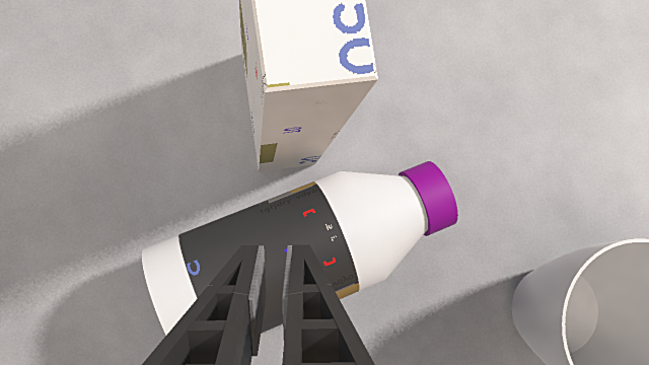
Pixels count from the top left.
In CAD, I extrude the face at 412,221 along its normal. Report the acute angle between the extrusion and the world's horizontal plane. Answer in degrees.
57 degrees

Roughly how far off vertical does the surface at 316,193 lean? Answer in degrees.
39 degrees

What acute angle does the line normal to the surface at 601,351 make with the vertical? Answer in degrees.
76 degrees

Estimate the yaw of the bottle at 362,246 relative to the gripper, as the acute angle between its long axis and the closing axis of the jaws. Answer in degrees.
22 degrees

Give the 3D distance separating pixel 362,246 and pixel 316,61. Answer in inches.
4.1 inches

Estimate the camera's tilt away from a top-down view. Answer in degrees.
10 degrees

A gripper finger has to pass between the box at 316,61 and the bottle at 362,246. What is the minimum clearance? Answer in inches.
0.4 inches

